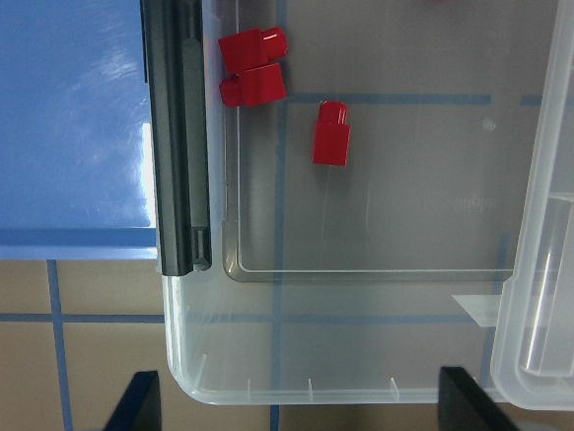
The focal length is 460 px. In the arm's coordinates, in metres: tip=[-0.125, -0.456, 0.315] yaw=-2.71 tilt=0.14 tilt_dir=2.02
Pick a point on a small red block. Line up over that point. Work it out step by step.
Small red block: pixel (331, 141)
Spot straight below the gripper: (271, 196)
Gap right in the picture ≈ 0.054 m
Gap up in the picture ≈ 0.059 m
Picture right, in the arm's axes = (cos(yaw), sin(yaw)) = (cos(-2.71), sin(-2.71)) = (-0.908, -0.418)
Picture up, in the arm's axes = (-sin(yaw), cos(yaw)) = (0.418, -0.908)
Move = gap right × picture right + gap up × picture up = 0.054 × (-0.908, -0.418) + 0.059 × (0.418, -0.908) = (-0.024, -0.076) m
New position = tip + move = (-0.125, -0.456) + (-0.024, -0.076) = (-0.149, -0.532) m
Length of the move = √((-0.024)² + (-0.076)²) = 0.080 m
Lined up before the move (within 0.02 m)? 0.080 ≥ 0.02, so no
